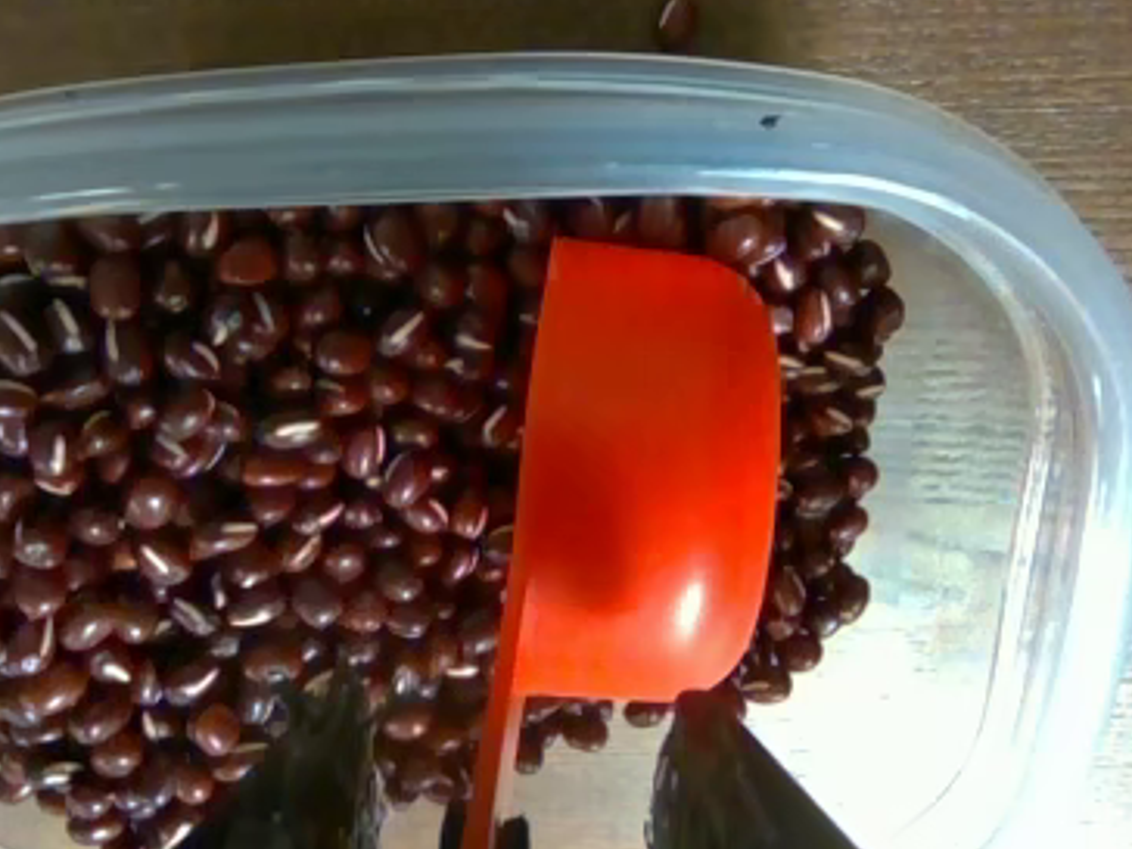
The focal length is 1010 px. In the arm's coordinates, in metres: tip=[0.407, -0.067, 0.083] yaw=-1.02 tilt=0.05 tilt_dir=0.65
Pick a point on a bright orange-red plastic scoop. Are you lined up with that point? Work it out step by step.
Bright orange-red plastic scoop: pixel (651, 402)
Going straight down, the gripper lands at: (529, 613)
Gap right in the image ~ 0.013 m
Gap up in the image ~ 0.021 m
Image right, in the arm's axes = (cos(yaw), sin(yaw)) = (cos(-1.02), sin(-1.02)) = (0.523, -0.852)
Image up, in the arm's axes = (-sin(yaw), cos(yaw)) = (0.852, 0.523)
Move = gap right * image right + gap up * image up = 0.013 * (0.523, -0.852) + 0.021 * (0.852, 0.523) = (0.025, 0.000) m
Target = tip + move = (0.407, -0.067) + (0.025, 0.000) = (0.432, -0.067) m
Length of the move = sqrt(0.025**2 + 0.000**2) = 0.025 m
Lined up (within 0.02 m)? 0.025 >= 0.02, so no
